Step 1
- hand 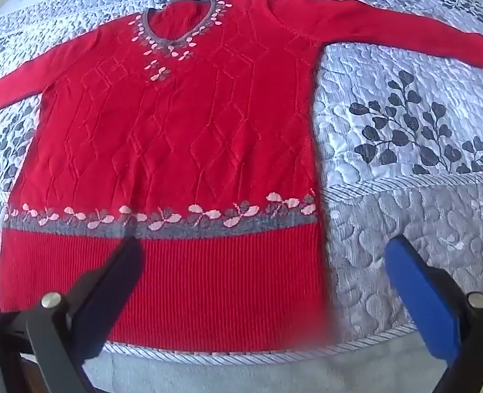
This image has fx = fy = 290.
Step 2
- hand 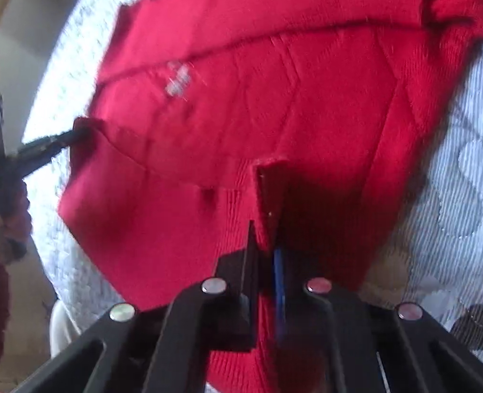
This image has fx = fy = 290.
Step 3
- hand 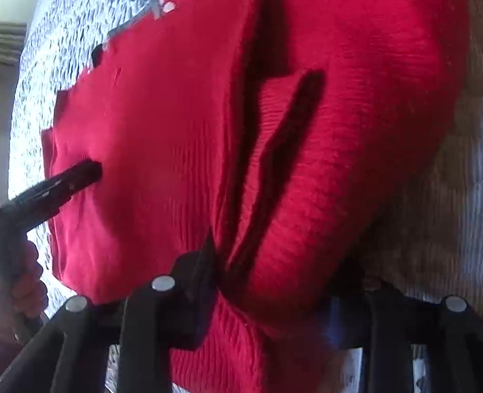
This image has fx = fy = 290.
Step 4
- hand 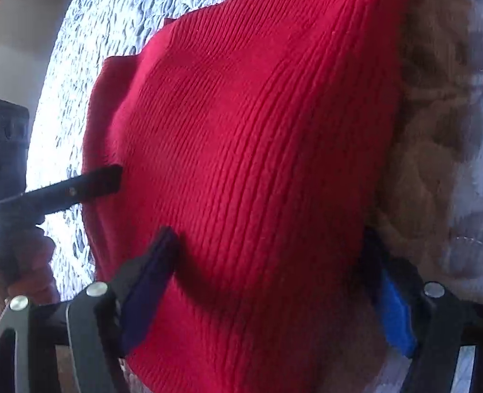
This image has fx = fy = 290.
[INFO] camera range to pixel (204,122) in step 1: 341 millimeters
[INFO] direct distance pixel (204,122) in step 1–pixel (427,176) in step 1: 266 millimeters
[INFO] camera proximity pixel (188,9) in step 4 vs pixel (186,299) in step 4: pixel (186,299) in step 4
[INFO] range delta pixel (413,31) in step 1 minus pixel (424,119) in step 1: 63 millimeters
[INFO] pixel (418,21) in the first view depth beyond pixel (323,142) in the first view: 71 millimeters
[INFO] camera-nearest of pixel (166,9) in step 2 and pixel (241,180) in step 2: pixel (241,180) in step 2
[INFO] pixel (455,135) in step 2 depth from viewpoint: 100 millimeters
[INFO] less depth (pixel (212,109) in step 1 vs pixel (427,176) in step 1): pixel (427,176) in step 1
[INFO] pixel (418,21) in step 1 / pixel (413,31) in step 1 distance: 41 millimeters
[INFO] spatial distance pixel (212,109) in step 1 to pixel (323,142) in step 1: 141 millimeters
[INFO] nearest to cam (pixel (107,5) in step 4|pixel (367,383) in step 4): pixel (367,383) in step 4
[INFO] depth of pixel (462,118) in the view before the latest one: 70 millimeters
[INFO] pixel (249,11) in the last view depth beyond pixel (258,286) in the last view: 44 millimeters
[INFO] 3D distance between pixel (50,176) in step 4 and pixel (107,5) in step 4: 311 millimeters
